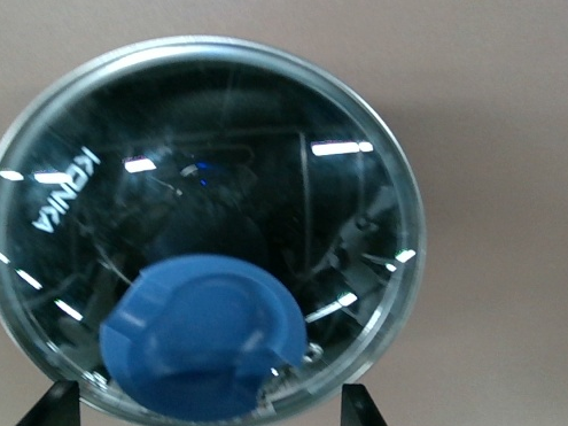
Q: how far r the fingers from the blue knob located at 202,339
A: 5.3 cm in a straight line.
